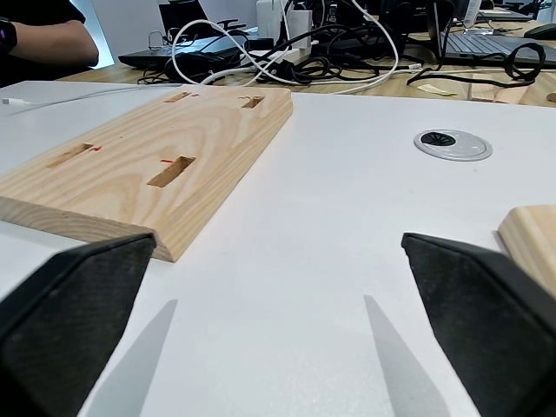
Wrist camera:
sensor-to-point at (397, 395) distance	3.7 inches.
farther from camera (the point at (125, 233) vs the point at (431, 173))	The point at (431, 173).
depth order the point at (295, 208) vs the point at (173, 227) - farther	The point at (295, 208).
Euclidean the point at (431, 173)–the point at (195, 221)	6.7 inches.
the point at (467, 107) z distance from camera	11.2 inches.
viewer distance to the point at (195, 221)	6.2 inches.
